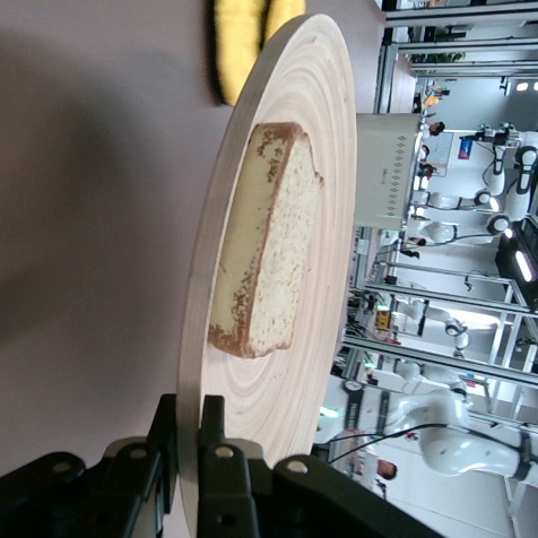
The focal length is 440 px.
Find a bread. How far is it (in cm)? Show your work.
Pixel: (272, 256)
Edge pixels: (243, 358), (296, 123)
Apparent span = sqrt((296 - 243)**2 + (358 - 123)**2) = 241 px
Physical span ~ 10.2 cm
Depth = focal length * physical span / apparent span = 440 * 10.2 / 241 = 18.6 cm
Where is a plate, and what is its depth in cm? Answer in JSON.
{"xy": [330, 131], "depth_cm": 28.3}
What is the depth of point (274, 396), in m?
0.29
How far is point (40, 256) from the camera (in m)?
0.25
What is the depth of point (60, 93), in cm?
24.9
